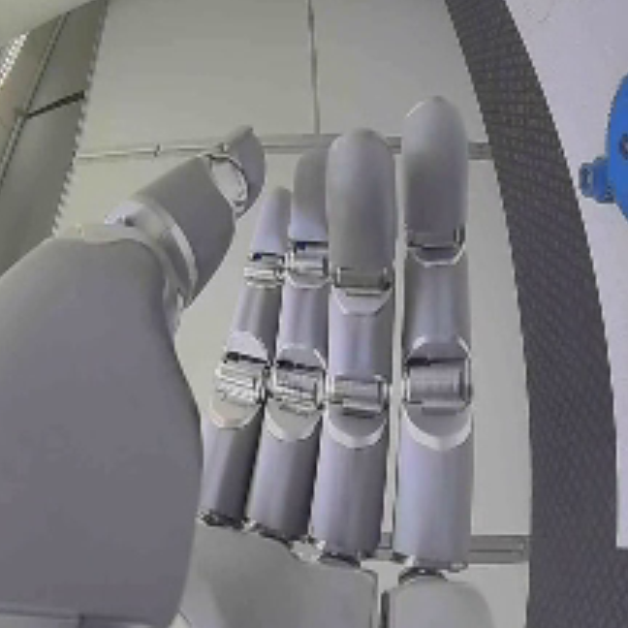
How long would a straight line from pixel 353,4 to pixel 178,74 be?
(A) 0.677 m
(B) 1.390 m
A
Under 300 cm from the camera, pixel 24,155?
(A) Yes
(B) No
A
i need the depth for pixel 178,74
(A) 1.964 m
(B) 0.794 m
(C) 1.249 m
C
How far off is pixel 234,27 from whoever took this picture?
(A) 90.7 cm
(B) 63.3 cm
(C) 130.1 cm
C
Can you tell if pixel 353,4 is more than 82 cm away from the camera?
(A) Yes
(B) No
A
